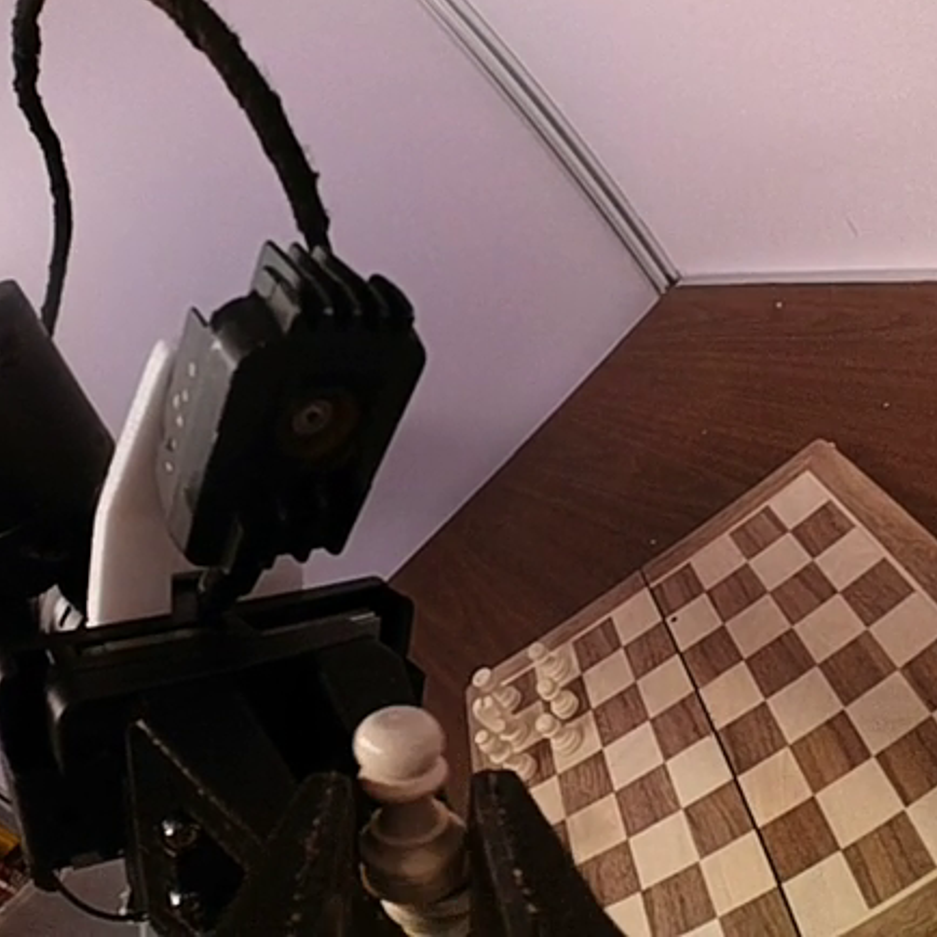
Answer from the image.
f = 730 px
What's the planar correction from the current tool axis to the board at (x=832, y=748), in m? right by 0.183 m / down by 0.146 m
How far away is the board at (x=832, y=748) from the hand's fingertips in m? about 0.260 m
